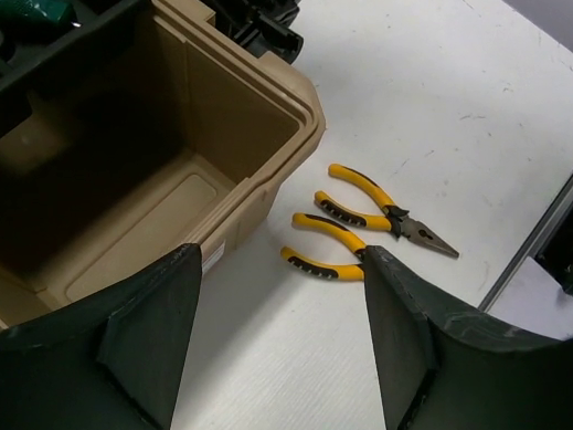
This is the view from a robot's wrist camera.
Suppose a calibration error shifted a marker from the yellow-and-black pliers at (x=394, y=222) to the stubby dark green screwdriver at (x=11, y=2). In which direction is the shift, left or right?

left

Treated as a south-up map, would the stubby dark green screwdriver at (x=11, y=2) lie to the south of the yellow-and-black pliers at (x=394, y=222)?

yes

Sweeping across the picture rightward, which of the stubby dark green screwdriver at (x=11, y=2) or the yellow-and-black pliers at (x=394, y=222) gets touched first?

the stubby dark green screwdriver

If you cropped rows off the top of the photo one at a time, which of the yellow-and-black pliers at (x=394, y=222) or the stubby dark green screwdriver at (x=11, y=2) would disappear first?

the stubby dark green screwdriver

